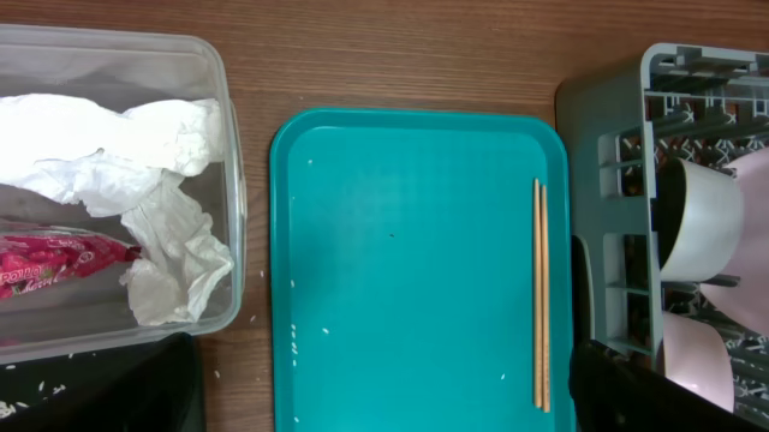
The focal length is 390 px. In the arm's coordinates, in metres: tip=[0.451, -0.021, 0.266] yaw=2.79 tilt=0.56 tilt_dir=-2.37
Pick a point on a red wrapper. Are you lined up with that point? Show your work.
Red wrapper: at (49, 253)
Spot straight below the gripper: (304, 265)
Error right in the image ≈ -0.163 m
Error up in the image ≈ 0.014 m
Image right, in the arm's axes = (cos(yaw), sin(yaw)) = (cos(2.79), sin(2.79)) = (-0.939, 0.344)
Image up, in the arm's axes = (-sin(yaw), cos(yaw)) = (-0.344, -0.939)
Move = error right × image right + error up × image up = -0.163 × (-0.939, 0.344) + 0.014 × (-0.344, -0.939) = (0.148, -0.069) m
Target = tip + move = (0.451, -0.021) + (0.148, -0.069) = (0.599, -0.090) m
Distance to move = √(0.148² + (-0.069)²) = 0.163 m
Lined up (within 0.02 m)? 0.163 ≥ 0.02, so no
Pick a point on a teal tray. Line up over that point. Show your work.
Teal tray: at (401, 185)
Spot straight below the gripper: (304, 265)
Error right in the image ≈ 0.091 m
Error up in the image ≈ 0.077 m
Image right, in the arm's axes = (cos(yaw), sin(yaw)) = (cos(2.79), sin(2.79)) = (-0.939, 0.344)
Image up, in the arm's axes = (-sin(yaw), cos(yaw)) = (-0.344, -0.939)
Move = error right × image right + error up × image up = 0.091 × (-0.939, 0.344) + 0.077 × (-0.344, -0.939) = (-0.112, -0.041) m
Target = tip + move = (0.451, -0.021) + (-0.112, -0.041) = (0.339, -0.062) m
Distance to move = √((-0.112)² + (-0.041)²) = 0.119 m
Lined up before moving (within 0.02 m)? 0.119 ≥ 0.02, so no
